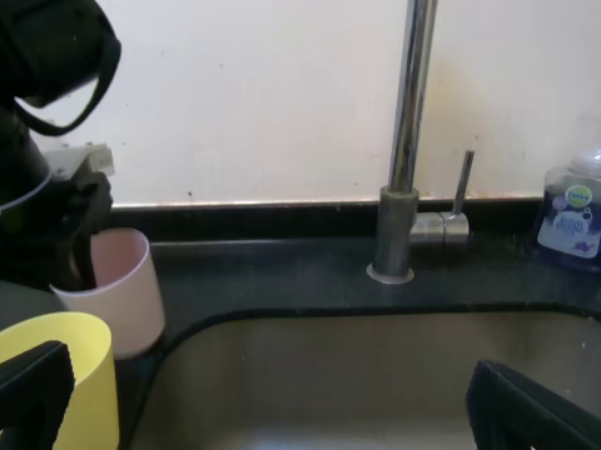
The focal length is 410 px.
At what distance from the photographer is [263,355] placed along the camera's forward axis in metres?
0.351

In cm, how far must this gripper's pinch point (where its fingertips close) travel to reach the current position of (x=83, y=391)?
14.5

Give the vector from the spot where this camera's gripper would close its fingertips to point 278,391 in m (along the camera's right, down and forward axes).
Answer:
(-0.011, 0.102, 0.237)

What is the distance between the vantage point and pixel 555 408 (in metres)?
0.076

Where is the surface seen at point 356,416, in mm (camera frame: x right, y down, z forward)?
(43, 150, 321)

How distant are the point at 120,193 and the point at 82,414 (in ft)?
1.065

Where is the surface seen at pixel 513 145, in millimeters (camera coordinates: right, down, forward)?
(248, -93, 498)

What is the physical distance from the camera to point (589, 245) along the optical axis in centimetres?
45.5

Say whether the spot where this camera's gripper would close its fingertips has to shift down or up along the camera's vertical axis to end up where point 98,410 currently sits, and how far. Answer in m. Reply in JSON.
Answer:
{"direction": "down", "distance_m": 0.063}

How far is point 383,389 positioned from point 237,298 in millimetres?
152

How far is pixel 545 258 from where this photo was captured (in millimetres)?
470

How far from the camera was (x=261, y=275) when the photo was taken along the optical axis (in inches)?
16.66

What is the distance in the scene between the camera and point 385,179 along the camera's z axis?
1.631ft

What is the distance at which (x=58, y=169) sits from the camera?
10.87 inches

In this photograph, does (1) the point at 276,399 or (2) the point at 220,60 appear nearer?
(1) the point at 276,399

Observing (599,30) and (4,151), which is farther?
(599,30)

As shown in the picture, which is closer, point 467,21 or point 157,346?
point 157,346

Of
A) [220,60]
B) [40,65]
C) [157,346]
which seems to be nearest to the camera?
[40,65]

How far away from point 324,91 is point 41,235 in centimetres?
31.8

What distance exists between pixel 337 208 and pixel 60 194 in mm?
304

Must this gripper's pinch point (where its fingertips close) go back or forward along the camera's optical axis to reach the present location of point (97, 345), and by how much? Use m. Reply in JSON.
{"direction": "forward", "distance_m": 0.136}

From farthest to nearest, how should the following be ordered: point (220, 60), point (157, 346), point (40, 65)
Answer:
point (220, 60) > point (157, 346) > point (40, 65)

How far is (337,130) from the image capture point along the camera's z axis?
18.48 inches

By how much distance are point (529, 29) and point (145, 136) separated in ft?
1.403

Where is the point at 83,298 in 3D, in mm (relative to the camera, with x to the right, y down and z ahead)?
(-147, 50, 266)

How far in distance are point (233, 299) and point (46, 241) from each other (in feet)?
0.594

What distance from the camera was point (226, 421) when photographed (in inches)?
12.31
